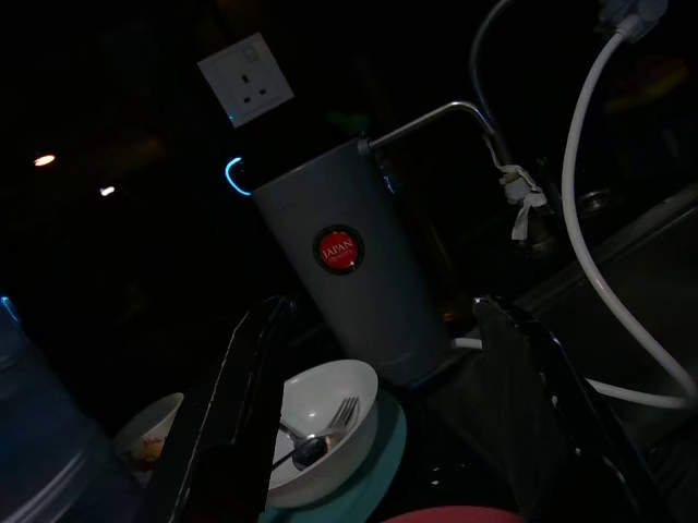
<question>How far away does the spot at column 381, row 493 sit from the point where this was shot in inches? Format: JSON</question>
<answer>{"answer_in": 12.1}</answer>
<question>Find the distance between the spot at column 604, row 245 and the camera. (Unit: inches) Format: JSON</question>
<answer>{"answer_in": 21.8}</answer>
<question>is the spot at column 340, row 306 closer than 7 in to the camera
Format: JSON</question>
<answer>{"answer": false}</answer>
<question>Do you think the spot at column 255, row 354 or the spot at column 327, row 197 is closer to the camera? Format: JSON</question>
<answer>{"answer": "spot at column 255, row 354"}</answer>
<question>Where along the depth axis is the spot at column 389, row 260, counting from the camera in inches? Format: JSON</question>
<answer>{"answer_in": 16.9}</answer>
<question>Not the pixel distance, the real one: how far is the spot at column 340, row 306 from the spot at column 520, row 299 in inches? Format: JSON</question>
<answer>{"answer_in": 9.4}</answer>
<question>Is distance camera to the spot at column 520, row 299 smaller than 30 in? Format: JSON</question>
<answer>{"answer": true}</answer>
